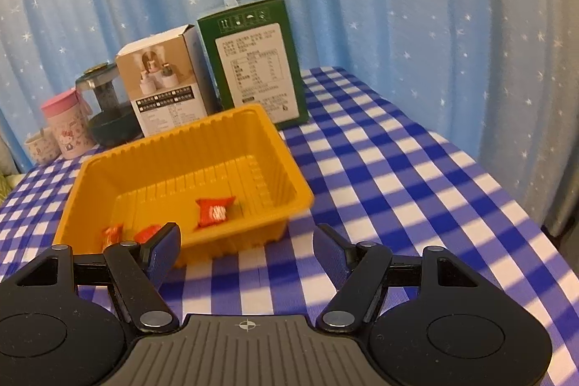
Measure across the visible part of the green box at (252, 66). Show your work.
True size ~ 12.4 cm
Endpoints: (214, 76), (297, 56)
Size in pixels = sqrt((297 - 214)**2 + (76 - 56)**2) = 85 px
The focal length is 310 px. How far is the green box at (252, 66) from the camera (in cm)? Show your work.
Depth = focal length * true size / size in pixels = 310 * 12.4 / 85 = 45.2 cm
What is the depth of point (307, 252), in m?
0.286
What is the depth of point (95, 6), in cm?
74.1
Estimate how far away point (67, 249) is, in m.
0.081
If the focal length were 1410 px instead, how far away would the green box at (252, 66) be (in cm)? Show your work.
Depth = focal length * true size / size in pixels = 1410 * 12.4 / 85 = 205.7 cm
